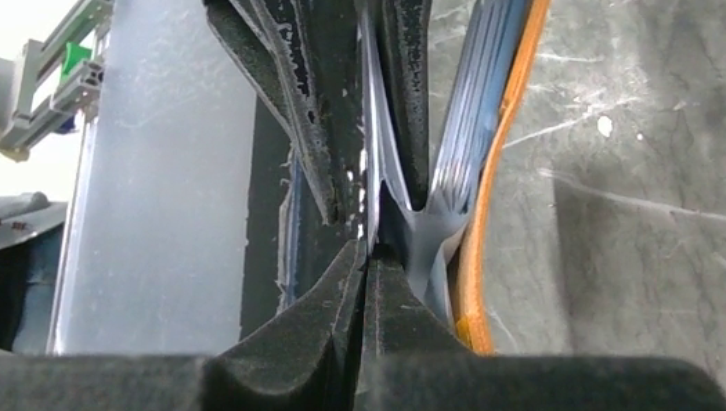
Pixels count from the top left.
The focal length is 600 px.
How far is the spot at pixel column 169, row 235 away from the spot at pixel column 588, row 213?
a: 178 mm
b: 382 mm
=> b: 382 mm
For the log: distance between the spot at pixel column 613, row 123 and the spot at pixel column 181, row 295?
a: 187 mm
b: 360 mm
=> b: 360 mm
Depth reading at the spot at pixel column 114, row 273?
a: 308 mm
b: 602 mm
=> b: 602 mm
From this vantage point, how far off is the spot at pixel column 613, row 123?
a: 119 mm
b: 62 mm
c: 226 mm
=> c: 226 mm
How far does the camera sit from the spot at pixel column 181, row 295?
a: 477 mm
b: 252 mm
=> a: 477 mm
In this picture, how far from the camera is the spot at pixel column 58, row 345?
a: 1506 mm
b: 696 mm
c: 322 mm
=> b: 696 mm
What's farther from the viewpoint: the spot at pixel column 588, row 213 or the spot at pixel column 169, row 235?
a: the spot at pixel column 169, row 235
b: the spot at pixel column 588, row 213
=> a: the spot at pixel column 169, row 235
